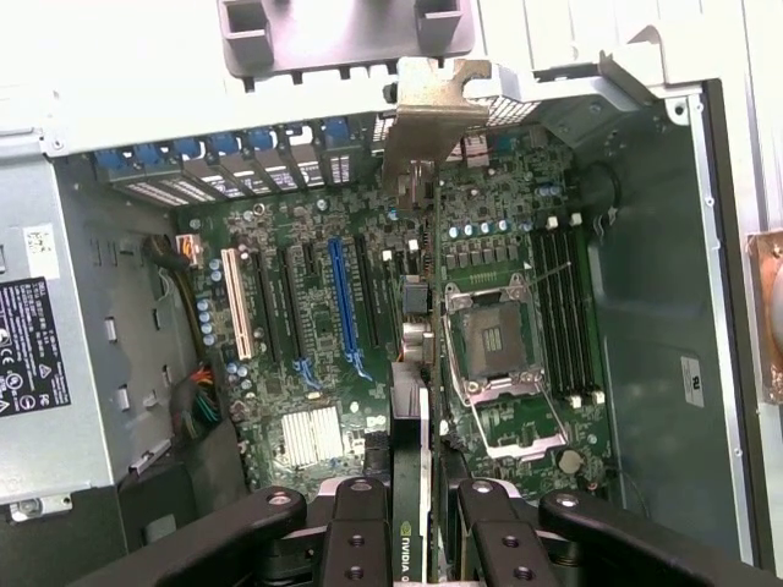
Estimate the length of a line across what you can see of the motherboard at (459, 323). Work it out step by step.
Physical size ~ 30.8 cm
Endpoints: (220, 363), (591, 302)
Size in the image = sqrt((591 - 220)**2 + (363 - 302)**2) = 376 px
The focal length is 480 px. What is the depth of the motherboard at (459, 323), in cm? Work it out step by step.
Distance from the camera = focal length * physical size / size in the image = 480 * 30.8 / 376 = 39.3 cm
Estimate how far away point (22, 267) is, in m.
0.231
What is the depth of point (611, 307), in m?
0.382
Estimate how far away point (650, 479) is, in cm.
35.9
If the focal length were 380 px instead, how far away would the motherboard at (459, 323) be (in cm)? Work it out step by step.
Distance from the camera = focal length * physical size / size in the image = 380 * 30.8 / 376 = 31.1 cm
